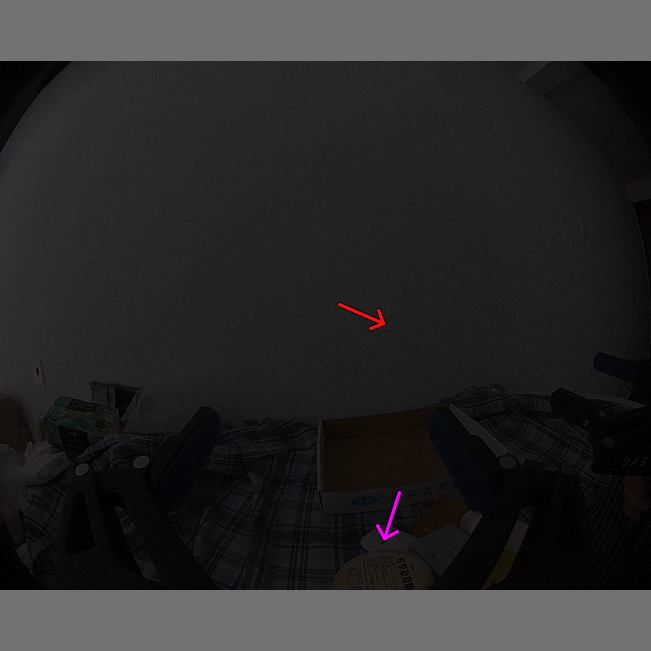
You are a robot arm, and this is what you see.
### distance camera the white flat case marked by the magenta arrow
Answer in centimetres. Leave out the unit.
16.0

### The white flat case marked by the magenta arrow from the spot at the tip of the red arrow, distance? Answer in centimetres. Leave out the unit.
39.5

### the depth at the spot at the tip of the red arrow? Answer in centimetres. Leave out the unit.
49.4

